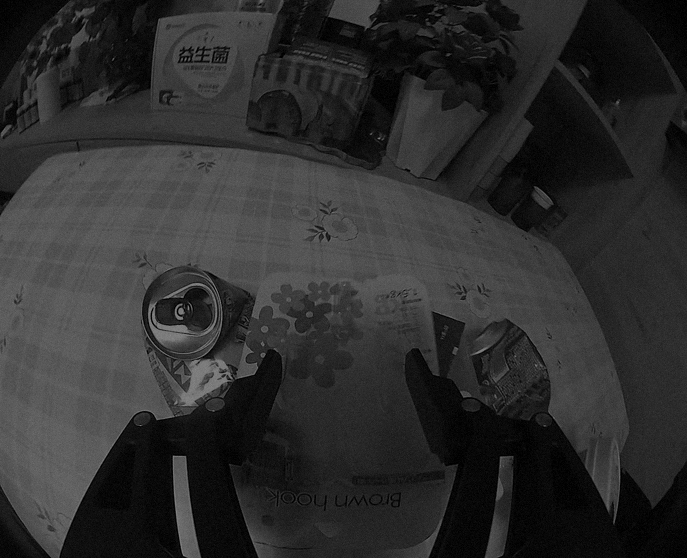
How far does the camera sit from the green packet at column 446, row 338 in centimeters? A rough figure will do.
Close to 15 cm.
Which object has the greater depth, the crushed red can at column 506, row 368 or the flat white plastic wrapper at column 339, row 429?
The crushed red can, by depth.
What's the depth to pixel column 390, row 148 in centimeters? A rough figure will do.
The camera is 47 cm from pixel column 390, row 148.
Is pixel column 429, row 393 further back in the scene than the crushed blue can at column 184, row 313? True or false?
false
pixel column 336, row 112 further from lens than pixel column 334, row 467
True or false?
true
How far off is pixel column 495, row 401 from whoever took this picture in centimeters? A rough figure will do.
Maybe 16 cm.
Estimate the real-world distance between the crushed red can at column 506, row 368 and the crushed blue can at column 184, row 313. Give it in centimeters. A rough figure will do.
Best guess: 23 cm.
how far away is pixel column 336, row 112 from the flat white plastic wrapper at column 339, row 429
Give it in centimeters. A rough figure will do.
Around 43 cm, point to point.
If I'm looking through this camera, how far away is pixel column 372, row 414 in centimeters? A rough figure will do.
Around 12 cm.
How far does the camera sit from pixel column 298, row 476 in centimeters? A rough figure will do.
Its depth is about 10 cm.
